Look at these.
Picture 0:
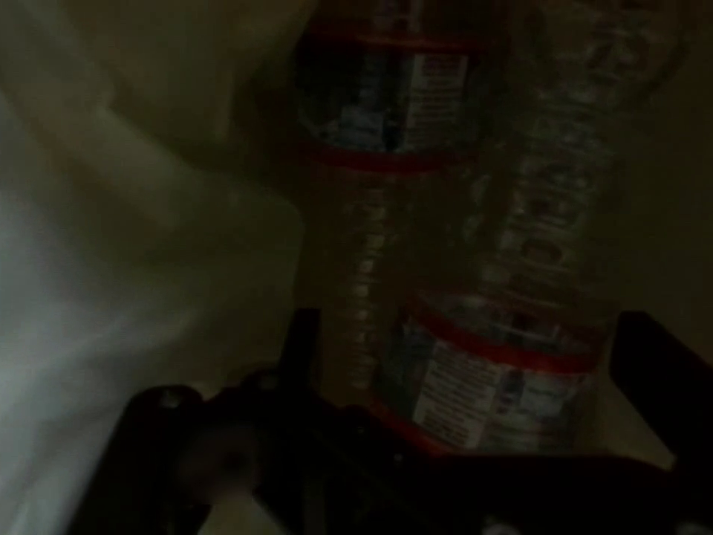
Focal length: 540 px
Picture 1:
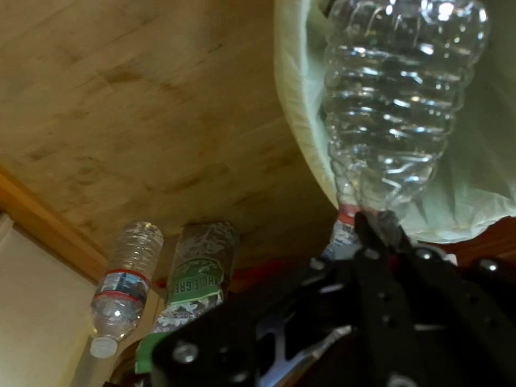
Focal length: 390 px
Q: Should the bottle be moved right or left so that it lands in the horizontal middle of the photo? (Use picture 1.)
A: right
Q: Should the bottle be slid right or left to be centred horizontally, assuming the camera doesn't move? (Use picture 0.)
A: left
